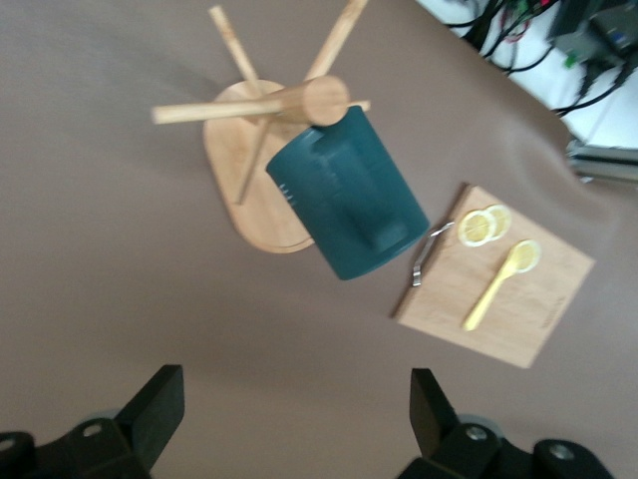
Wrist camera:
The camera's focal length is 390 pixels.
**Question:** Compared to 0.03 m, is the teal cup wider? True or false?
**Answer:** True

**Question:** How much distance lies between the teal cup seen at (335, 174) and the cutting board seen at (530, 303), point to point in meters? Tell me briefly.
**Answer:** Looks like 0.609 m.

